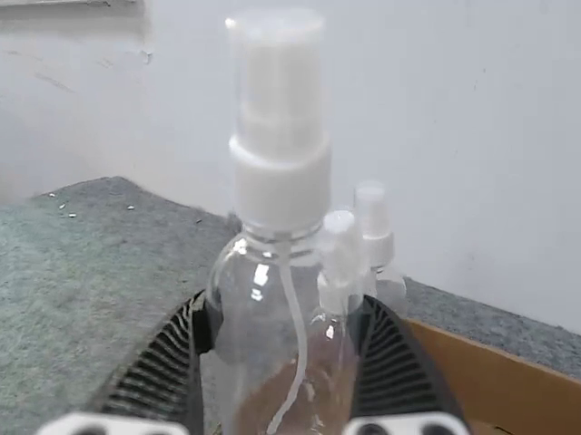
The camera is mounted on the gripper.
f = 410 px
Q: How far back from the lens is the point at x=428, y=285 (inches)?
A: 14.9 in
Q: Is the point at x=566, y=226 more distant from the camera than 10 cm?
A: yep
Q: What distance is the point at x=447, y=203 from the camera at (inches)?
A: 13.4 in
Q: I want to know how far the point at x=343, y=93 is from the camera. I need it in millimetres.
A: 360 mm
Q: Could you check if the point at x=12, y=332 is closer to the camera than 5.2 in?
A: nope
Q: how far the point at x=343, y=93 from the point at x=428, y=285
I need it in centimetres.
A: 19.0 cm
